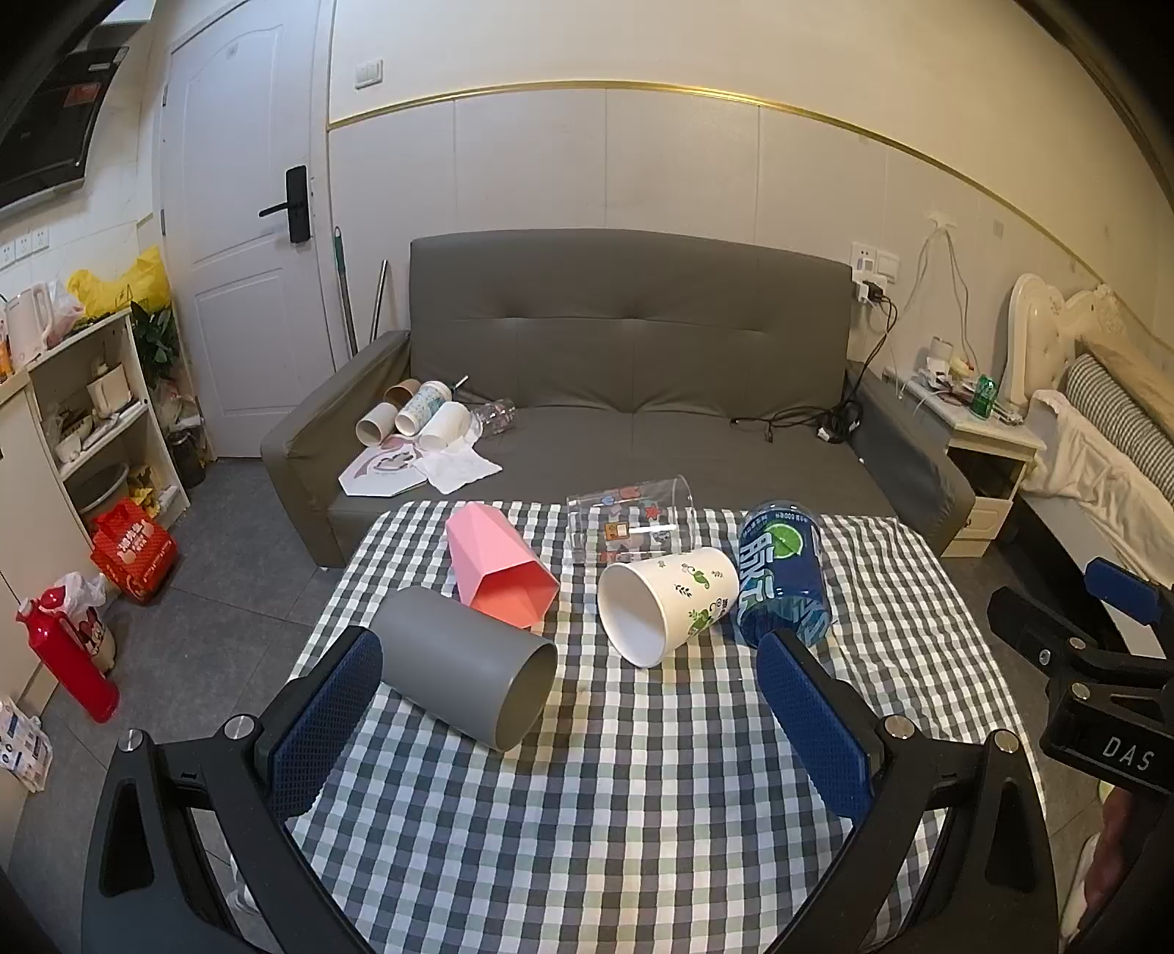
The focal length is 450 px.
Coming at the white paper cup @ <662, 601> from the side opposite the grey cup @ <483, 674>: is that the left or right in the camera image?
right

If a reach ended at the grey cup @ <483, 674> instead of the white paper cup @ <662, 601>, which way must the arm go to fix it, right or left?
right

